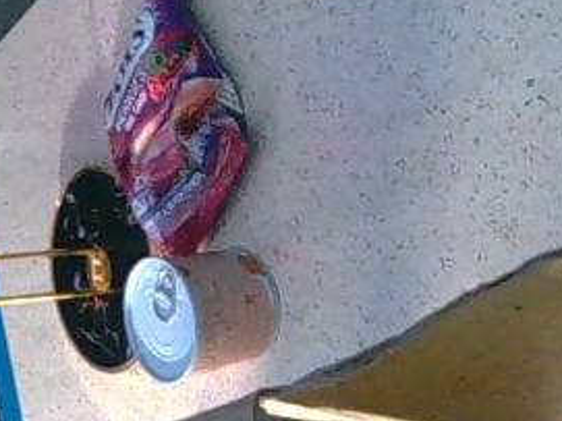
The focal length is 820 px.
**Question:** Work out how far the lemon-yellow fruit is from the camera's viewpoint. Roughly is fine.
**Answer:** Not in view

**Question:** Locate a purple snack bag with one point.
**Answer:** (177, 137)

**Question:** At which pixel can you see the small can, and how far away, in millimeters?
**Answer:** (206, 318), 459 mm

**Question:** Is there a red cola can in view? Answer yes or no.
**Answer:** No

